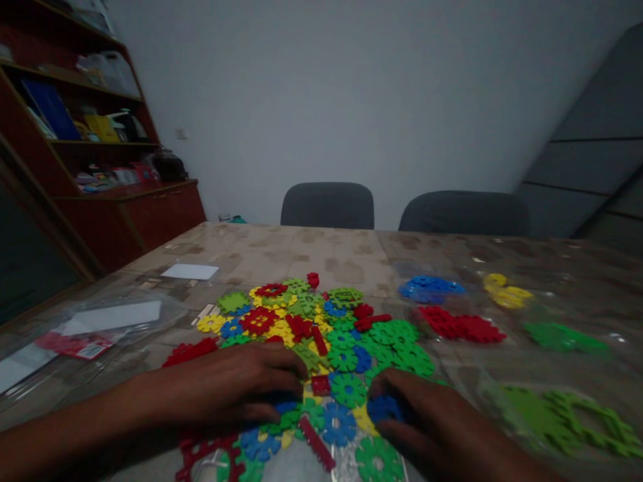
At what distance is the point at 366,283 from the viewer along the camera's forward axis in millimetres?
464

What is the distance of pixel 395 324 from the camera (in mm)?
355

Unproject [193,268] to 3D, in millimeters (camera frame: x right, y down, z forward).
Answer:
(-305, 86, 470)

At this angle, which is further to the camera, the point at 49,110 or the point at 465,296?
the point at 49,110

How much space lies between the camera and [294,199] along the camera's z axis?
0.926 m

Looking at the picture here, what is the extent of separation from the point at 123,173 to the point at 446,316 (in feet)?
6.592

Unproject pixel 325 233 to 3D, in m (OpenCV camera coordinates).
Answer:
(0.009, -0.039, 0.718)

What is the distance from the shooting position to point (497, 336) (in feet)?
1.145

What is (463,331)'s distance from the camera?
13.43 inches

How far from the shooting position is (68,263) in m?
1.190

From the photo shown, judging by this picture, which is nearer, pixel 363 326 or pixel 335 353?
pixel 335 353

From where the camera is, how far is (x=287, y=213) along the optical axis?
94.5 cm

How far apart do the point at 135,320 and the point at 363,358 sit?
1.155ft

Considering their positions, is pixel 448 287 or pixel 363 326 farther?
pixel 448 287

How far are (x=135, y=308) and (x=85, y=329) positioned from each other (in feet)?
0.208

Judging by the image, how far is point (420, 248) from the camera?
65.3cm

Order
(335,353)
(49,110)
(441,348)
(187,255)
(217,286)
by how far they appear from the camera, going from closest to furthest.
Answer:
(335,353), (441,348), (217,286), (187,255), (49,110)

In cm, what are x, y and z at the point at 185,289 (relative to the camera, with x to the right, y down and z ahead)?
(-27.8, 12.9, 40.3)

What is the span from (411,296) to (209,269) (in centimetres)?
44.0

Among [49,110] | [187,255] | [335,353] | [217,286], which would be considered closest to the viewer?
[335,353]

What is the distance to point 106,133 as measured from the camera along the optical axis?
3.687ft

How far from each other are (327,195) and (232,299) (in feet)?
2.280

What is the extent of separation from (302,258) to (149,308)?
338mm
